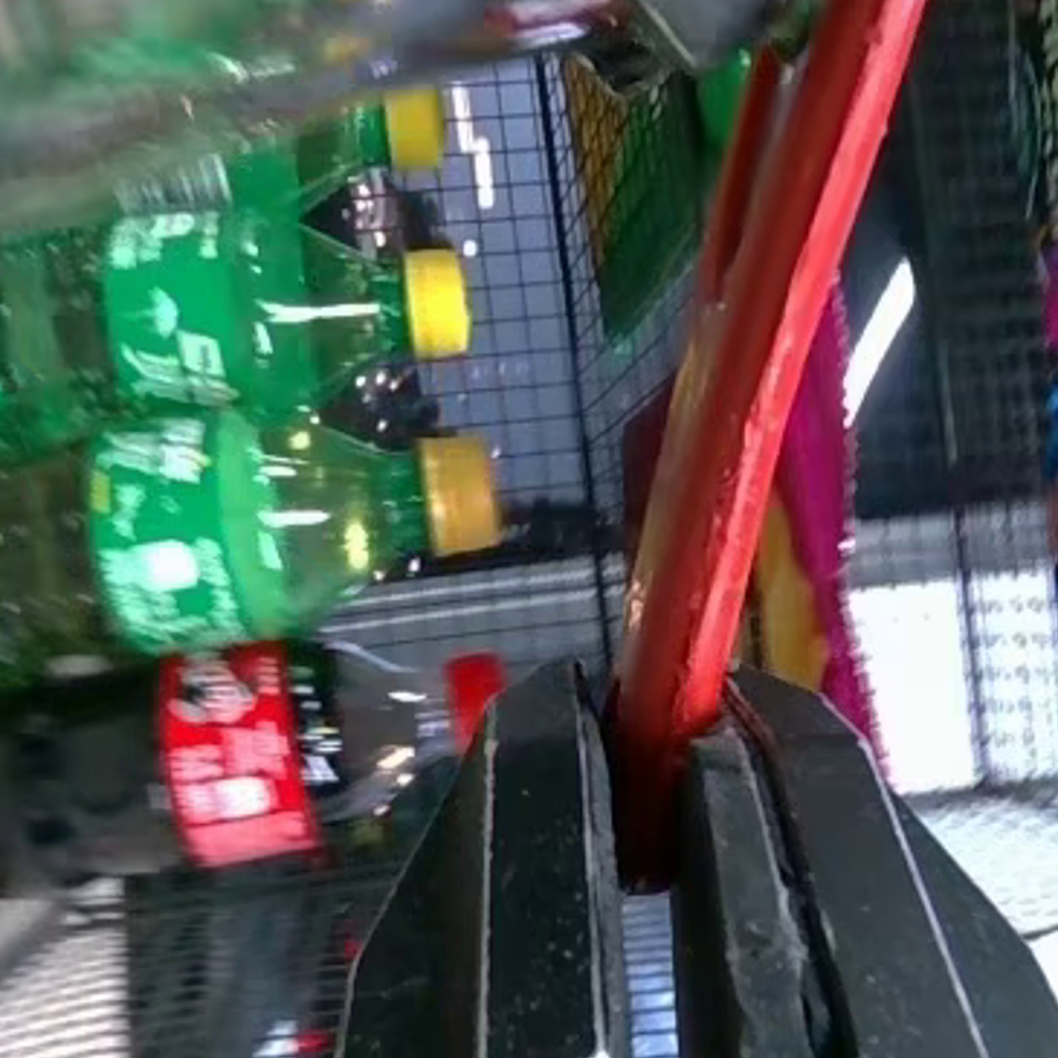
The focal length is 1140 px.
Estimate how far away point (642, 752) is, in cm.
8.2
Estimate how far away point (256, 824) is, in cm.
29.7
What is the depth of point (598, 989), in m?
0.061
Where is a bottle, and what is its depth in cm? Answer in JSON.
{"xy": [178, 534], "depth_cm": 26.9}
